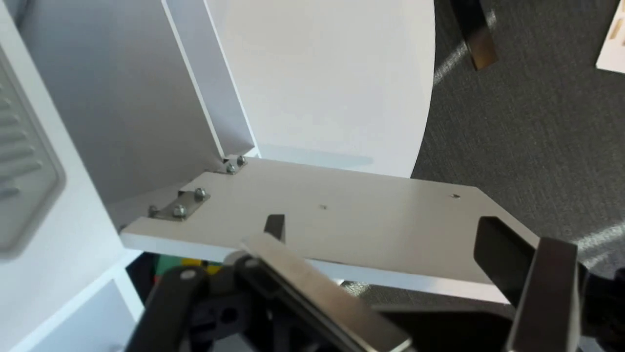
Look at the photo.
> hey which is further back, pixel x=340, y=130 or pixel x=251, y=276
Pixel x=340, y=130
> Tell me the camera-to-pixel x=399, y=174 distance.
0.518 meters
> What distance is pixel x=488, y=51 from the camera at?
1.127 meters
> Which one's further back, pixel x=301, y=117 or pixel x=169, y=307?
Pixel x=301, y=117
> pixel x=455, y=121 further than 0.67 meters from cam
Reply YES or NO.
YES
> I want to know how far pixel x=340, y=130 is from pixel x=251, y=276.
0.405 meters
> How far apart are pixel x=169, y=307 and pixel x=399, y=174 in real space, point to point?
0.460 meters
